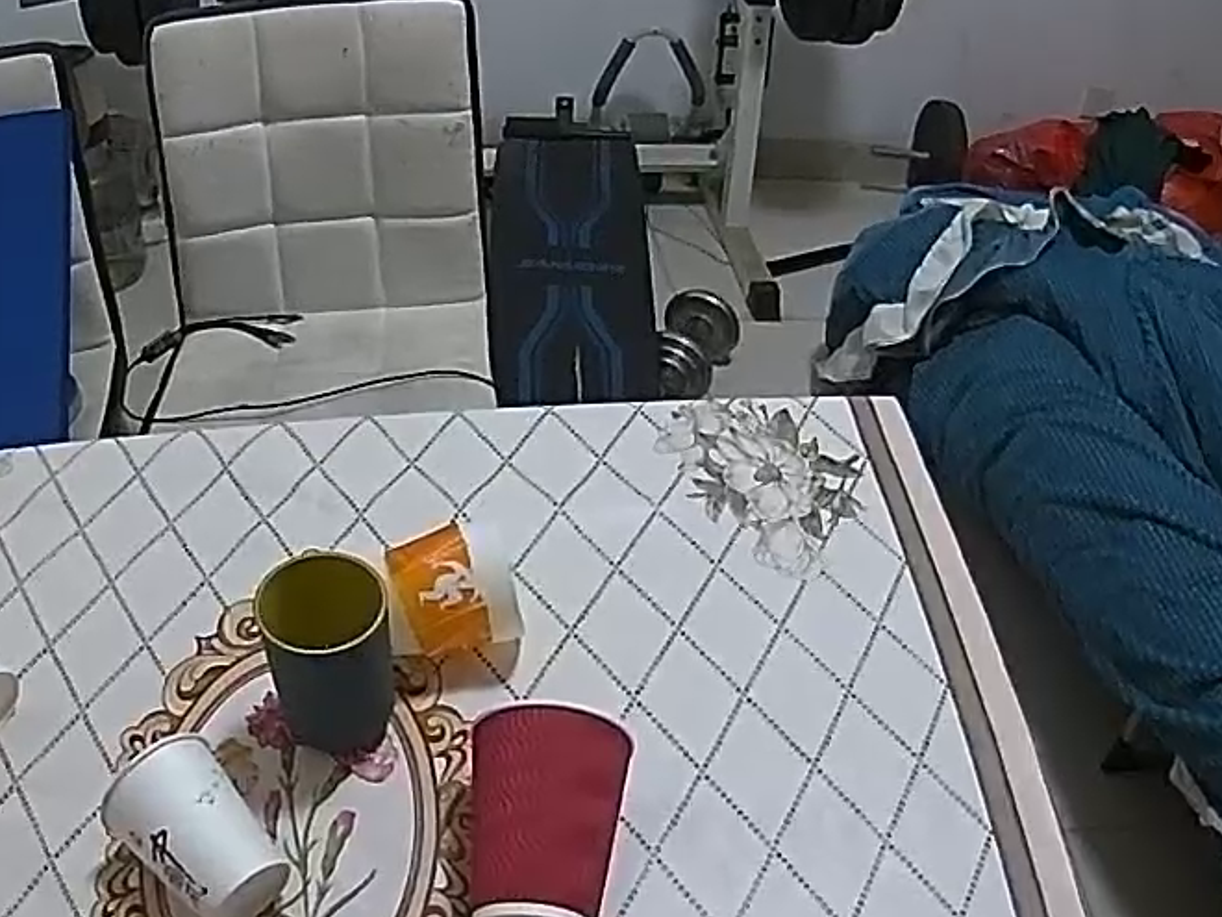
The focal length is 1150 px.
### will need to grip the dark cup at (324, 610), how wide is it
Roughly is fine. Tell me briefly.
About 64 millimeters.

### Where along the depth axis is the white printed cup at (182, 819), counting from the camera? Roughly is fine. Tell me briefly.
Close to 561 millimeters.

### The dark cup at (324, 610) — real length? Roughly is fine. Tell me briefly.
I'd guess 115 millimeters.

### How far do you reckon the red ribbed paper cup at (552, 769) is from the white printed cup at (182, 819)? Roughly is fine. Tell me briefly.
Approximately 188 millimeters.

